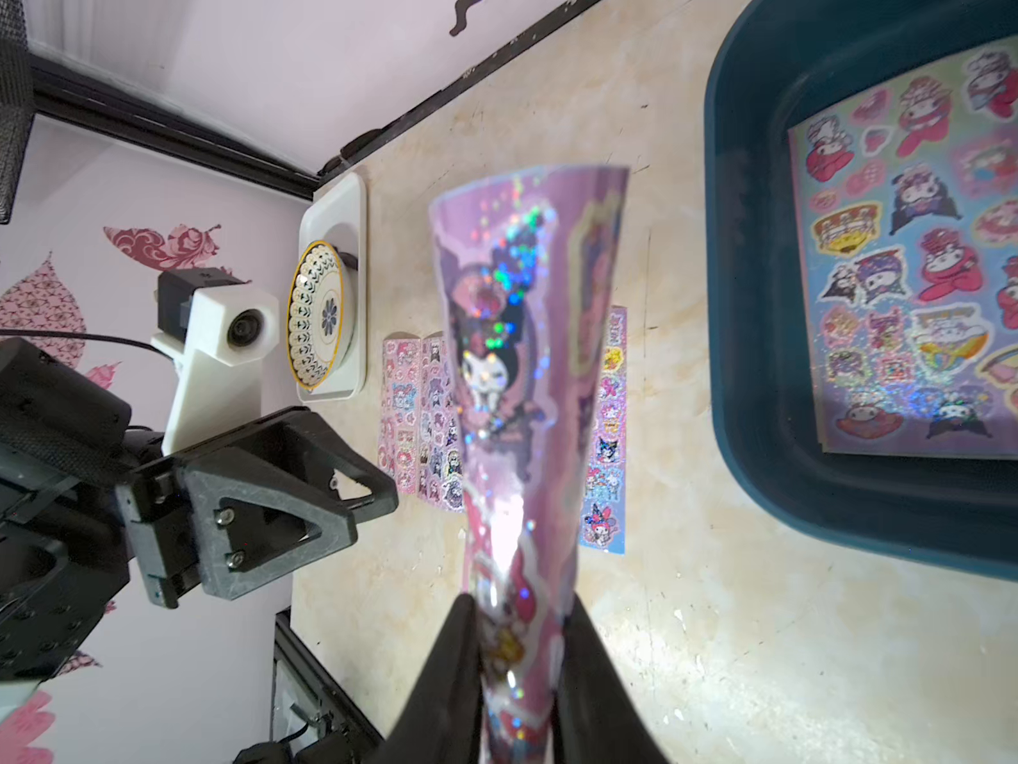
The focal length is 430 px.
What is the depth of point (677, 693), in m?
0.280
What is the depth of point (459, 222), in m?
0.061
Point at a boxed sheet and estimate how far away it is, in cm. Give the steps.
Location: (932, 267)
Edges: (905, 73), (960, 456)
Apparent size = sqrt((960 - 905)**2 + (456 - 73)**2) = 387 px
Real size ~ 17.3 cm
Distance = focal length * real size / apparent size = 430 * 17.3 / 387 = 19.2 cm
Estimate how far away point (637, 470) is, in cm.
30.7
